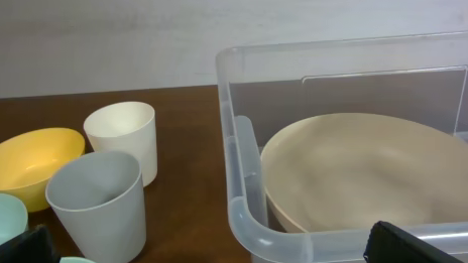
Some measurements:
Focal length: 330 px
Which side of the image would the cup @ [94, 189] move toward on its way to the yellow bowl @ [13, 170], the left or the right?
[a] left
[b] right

a

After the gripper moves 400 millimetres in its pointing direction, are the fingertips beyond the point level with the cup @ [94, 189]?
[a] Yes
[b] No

a

